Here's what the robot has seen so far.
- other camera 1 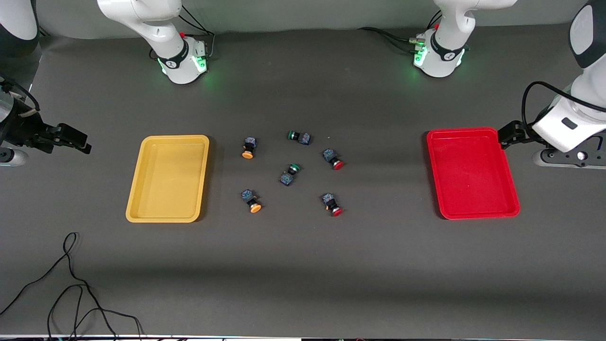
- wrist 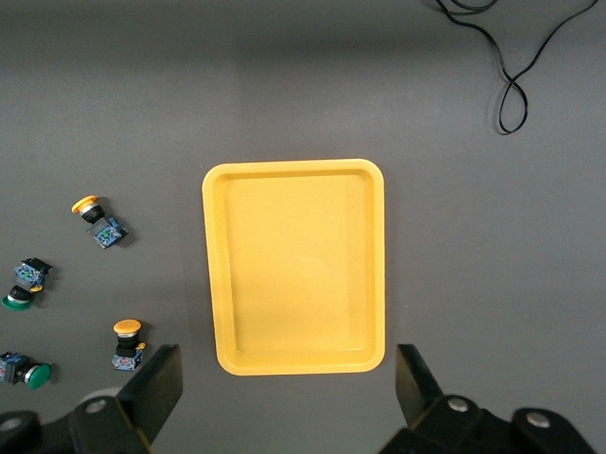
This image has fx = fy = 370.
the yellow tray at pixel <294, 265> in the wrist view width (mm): 267
